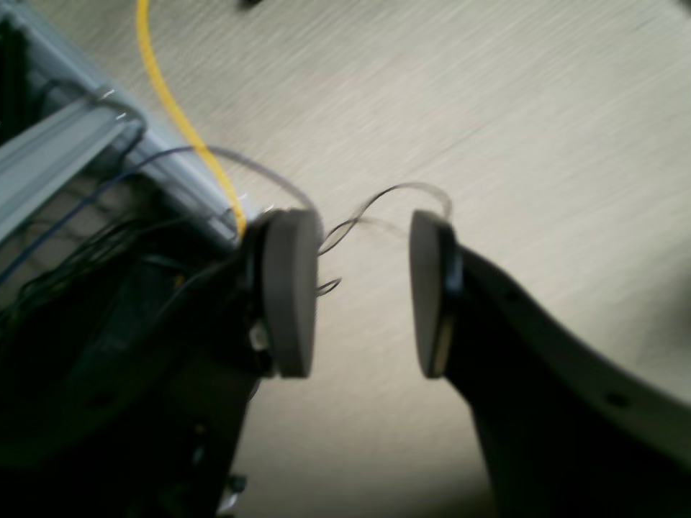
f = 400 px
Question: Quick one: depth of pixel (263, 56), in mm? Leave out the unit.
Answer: 562

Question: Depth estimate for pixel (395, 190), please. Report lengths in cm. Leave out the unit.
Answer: 70.6

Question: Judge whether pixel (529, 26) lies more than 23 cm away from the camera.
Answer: yep

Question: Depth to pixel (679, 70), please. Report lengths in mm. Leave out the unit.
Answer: 605

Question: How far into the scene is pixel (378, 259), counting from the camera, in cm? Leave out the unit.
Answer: 80.4

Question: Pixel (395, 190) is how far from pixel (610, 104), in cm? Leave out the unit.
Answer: 37.9

